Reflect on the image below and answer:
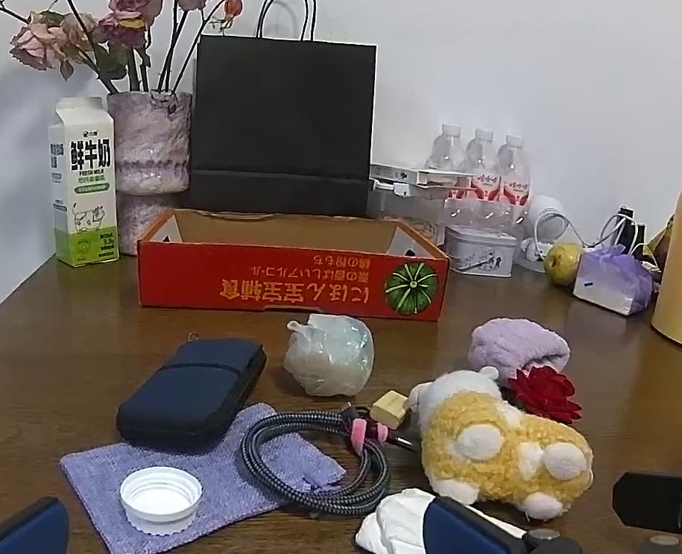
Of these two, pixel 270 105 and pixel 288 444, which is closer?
pixel 288 444

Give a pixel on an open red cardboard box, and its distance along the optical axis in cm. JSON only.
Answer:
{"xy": [291, 286], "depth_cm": 57.1}

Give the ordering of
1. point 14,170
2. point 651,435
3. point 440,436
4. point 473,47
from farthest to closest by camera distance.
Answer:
point 473,47, point 14,170, point 651,435, point 440,436

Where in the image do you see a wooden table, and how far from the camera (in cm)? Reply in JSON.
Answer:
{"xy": [27, 376], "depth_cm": 38.6}

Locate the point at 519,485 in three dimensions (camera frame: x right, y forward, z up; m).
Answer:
(0.102, 0.279, -0.109)

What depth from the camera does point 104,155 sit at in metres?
0.689

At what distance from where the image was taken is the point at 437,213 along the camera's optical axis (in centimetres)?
84.6

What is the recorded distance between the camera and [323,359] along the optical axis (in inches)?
15.07

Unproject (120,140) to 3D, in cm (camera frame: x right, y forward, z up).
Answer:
(-29.5, 71.0, 19.7)

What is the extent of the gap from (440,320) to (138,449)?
0.390 metres

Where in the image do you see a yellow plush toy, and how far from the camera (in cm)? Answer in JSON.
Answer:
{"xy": [496, 447], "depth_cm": 28.1}

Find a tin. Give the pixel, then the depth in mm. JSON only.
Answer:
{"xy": [481, 249], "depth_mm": 846}

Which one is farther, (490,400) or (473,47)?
(473,47)

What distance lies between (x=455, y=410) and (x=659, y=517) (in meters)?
0.155

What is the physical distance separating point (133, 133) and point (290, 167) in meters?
0.224

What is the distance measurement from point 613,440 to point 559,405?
0.199 ft

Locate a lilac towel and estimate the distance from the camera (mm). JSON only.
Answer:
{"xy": [519, 350], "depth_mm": 445}

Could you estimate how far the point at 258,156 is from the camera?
771mm

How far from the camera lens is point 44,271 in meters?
0.672

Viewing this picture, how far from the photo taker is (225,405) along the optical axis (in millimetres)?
328

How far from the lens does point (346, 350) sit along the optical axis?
15.33 inches

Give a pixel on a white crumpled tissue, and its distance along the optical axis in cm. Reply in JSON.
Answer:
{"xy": [399, 540], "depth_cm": 24.3}

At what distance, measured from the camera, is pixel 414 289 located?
0.589 m
